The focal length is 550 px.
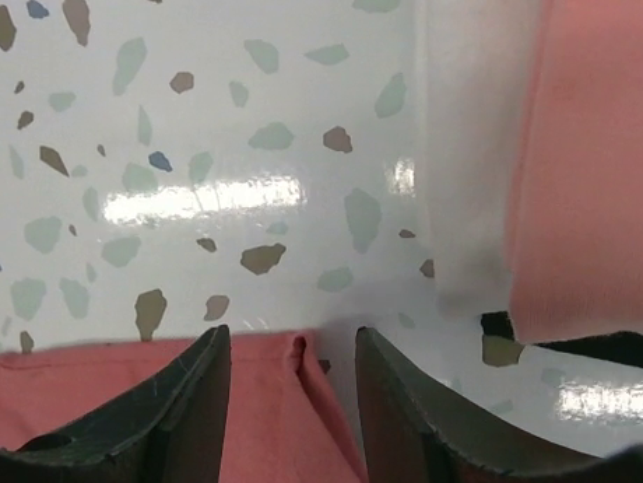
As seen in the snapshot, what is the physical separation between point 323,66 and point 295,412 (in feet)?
0.390

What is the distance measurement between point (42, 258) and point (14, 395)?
0.072 metres

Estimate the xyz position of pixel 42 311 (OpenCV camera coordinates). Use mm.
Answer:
(-128, 32, 245)

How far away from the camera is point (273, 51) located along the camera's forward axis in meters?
0.198

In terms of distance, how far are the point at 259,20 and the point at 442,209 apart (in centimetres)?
10.2

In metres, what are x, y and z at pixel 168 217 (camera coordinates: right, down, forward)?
(-0.061, -0.009, 0.219)

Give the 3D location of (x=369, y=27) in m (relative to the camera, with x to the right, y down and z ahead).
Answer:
(0.016, -0.071, 0.187)

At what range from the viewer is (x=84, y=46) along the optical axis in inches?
8.69

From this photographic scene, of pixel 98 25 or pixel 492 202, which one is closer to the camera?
pixel 492 202

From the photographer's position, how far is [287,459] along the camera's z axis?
196 millimetres

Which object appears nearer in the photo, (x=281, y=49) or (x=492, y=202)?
(x=492, y=202)

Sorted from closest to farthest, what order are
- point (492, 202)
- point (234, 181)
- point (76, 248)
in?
point (492, 202)
point (234, 181)
point (76, 248)

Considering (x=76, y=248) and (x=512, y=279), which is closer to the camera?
(x=512, y=279)

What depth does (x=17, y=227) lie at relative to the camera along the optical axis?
0.243 metres

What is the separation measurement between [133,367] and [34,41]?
0.143 metres

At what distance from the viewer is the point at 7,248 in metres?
0.246

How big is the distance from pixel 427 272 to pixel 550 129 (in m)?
0.088

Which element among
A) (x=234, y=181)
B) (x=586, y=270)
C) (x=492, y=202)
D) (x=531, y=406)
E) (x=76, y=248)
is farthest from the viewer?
(x=76, y=248)

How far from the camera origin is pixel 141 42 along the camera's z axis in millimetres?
213

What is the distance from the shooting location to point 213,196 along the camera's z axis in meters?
0.212

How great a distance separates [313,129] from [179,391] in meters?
0.124

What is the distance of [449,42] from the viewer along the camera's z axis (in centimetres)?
13.3

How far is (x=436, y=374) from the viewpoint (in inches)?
7.65
